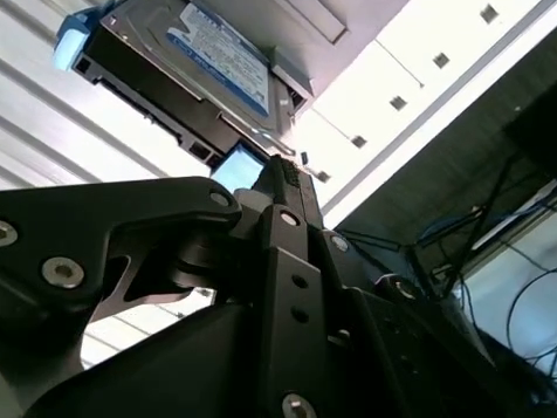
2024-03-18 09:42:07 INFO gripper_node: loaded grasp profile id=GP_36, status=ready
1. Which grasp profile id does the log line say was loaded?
GP_36
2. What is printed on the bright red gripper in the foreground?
The gripper in the foreground is black, not red, and no printing can be made out on it.
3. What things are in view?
A black gripper, a hard drive with light-blue pieces beside it, a white surface, a ridged pale surface and dark cables
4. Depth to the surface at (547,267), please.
About 133.7 centimetres.
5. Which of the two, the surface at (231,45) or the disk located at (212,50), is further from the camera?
The surface at (231,45).
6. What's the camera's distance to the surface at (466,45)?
About 32.4 centimetres.
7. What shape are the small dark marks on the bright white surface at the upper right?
They are small and roughly square.
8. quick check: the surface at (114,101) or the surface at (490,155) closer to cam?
The surface at (114,101).
